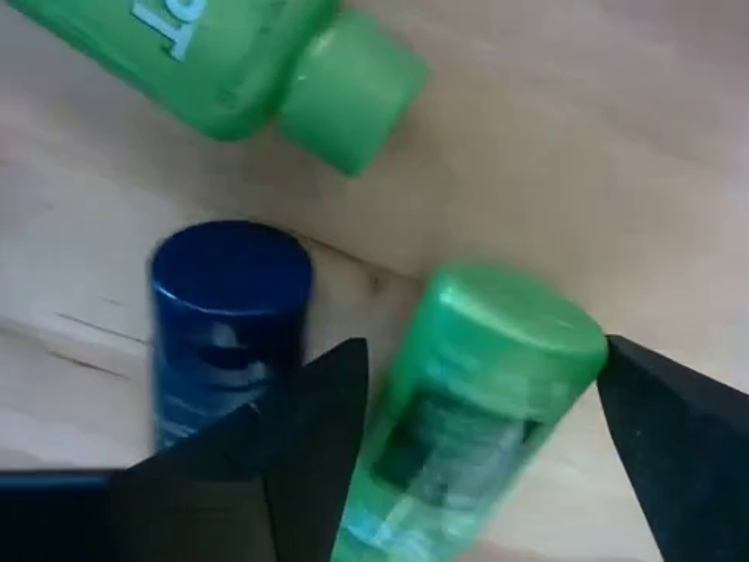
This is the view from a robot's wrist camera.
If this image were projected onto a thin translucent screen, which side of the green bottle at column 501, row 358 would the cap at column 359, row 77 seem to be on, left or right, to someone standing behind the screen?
right
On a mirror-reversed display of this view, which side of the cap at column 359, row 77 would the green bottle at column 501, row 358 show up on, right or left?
left
